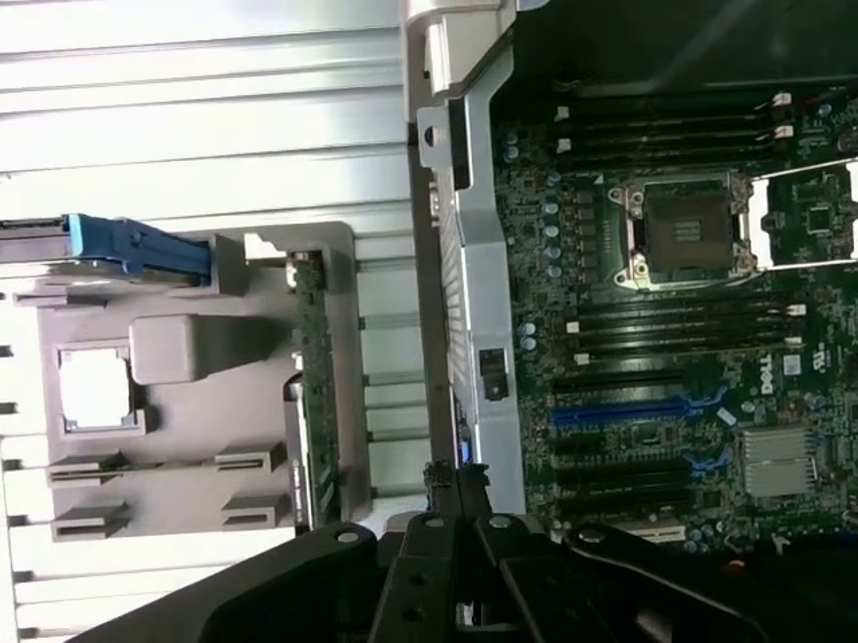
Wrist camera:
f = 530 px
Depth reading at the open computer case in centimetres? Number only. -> 34.6
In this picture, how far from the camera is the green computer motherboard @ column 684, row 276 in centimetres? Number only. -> 35.1
